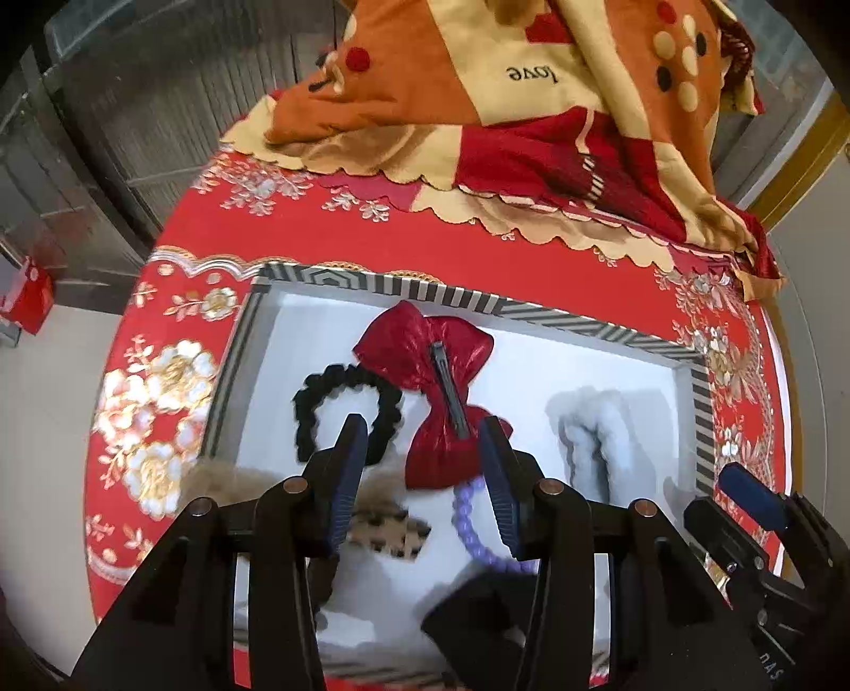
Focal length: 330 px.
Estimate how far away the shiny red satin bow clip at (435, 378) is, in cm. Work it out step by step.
True span ≈ 11.0 cm
Edges: (405, 300), (474, 476)
Span in the image = √((474 - 405)² + (476 - 300)²) = 189 px
Distance from the camera = focal length · true span / span in the image = 330 · 11.0 / 189 = 19.2 cm
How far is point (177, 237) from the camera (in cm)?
21.9
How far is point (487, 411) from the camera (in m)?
0.188
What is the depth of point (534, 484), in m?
0.079
